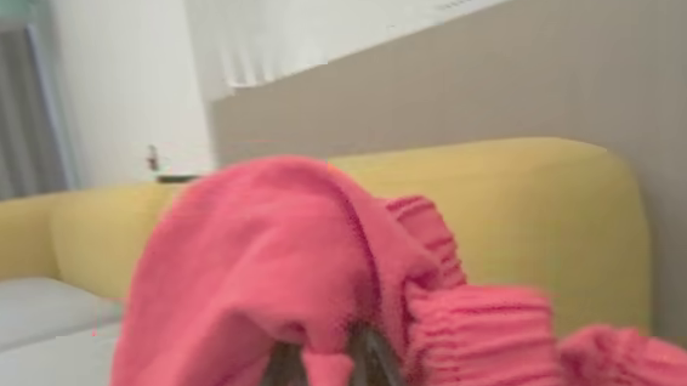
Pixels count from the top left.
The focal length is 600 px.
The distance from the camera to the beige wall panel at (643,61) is 83.8 centimetres.
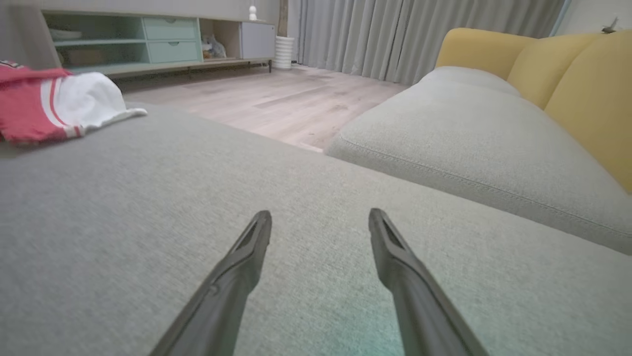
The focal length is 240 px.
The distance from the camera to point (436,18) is 268.6 centimetres.
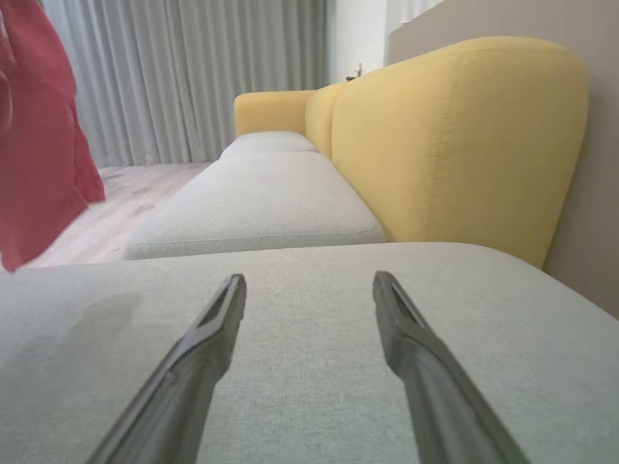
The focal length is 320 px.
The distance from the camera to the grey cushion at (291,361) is 24.9 centimetres.
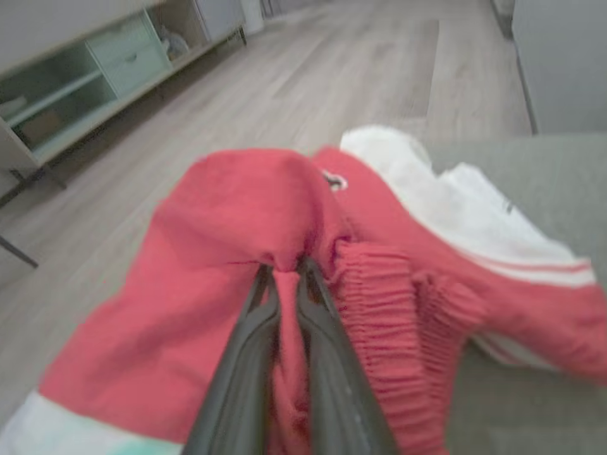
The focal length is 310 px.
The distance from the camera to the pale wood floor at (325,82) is 152.1 centimetres.
